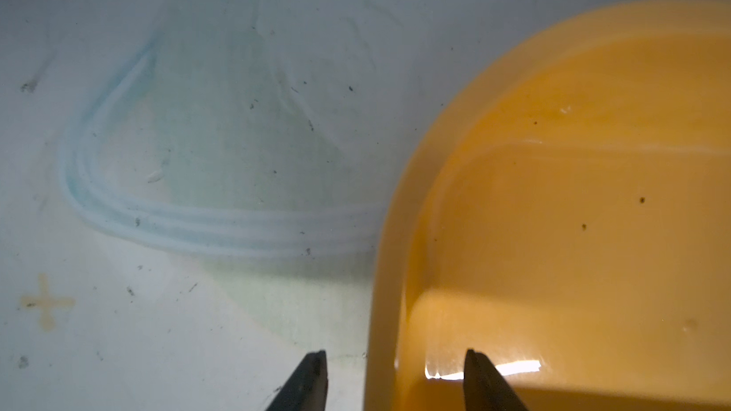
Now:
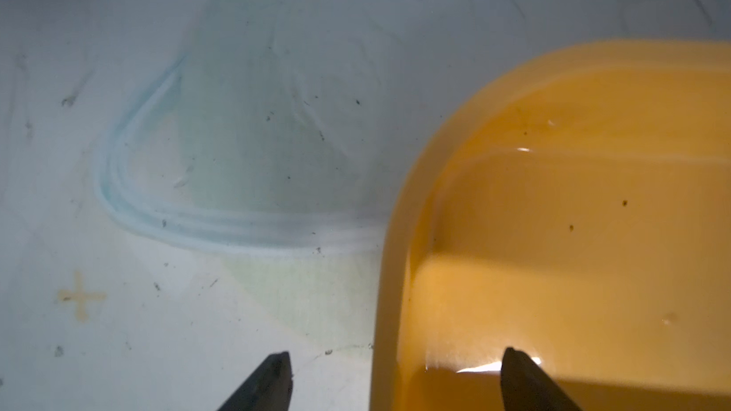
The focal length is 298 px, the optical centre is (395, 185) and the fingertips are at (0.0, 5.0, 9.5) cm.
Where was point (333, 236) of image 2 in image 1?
[324, 236]
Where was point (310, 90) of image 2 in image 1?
[298, 75]
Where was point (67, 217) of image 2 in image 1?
[29, 215]
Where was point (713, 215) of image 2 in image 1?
out of view
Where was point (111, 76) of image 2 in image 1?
[76, 59]
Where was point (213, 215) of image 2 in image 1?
[192, 213]
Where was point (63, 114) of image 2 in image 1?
[23, 102]
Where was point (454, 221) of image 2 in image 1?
[456, 222]
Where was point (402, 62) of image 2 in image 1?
[400, 45]
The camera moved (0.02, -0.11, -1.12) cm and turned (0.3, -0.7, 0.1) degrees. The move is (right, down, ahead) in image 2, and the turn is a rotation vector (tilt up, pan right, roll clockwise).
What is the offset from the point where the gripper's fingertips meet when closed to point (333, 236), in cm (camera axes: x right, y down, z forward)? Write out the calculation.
In image 1: (324, 236)
Lens distortion: small
Without the rotation = (324, 236) rotated by (-0.3, 0.7, -0.1) degrees = (328, 238)
Shift in x = 328 − 333 = -5 px, too small to triangulate
Depth ≈ 13.3 cm
Right of the camera ≈ -2.7 cm
Down from the camera ≈ 2.1 cm
From the fingertips = (right, down, depth) − fingertips = (-2.7, 2.1, 13.3) − (0.0, 5.0, 9.5) = (-2.7, -2.9, 3.8) cm
Between the fingers? no
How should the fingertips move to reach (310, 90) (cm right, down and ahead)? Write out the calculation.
In image 1: (298, 75)
Lens distortion: small
Without the rotation = (298, 75) rotated by (-0.3, 0.7, -0.1) degrees = (302, 77)
Shift in y = 77 − 90 = -13 px
Pixels from centre = 77 − 185 = -108 px
Depth = (focal length × move down − pixels from centre × move ahead) / shift = (298 × (-0.11) − (-108) × (-1.12)) / (-13) = (-32.78 − 120.96) / (-13) = -153.74 / (-13) = 11.8 cm
Right of the camera ≈ -3.4 cm
Down from the camera ≈ -3.6 cm
From the fingertips = (right, down, depth) − fingertips = (-3.4, -3.6, 11.8) − (0.0, 5.0, 9.5) = (-3.4, -8.6, 2.3) cm
Between the fingers? no
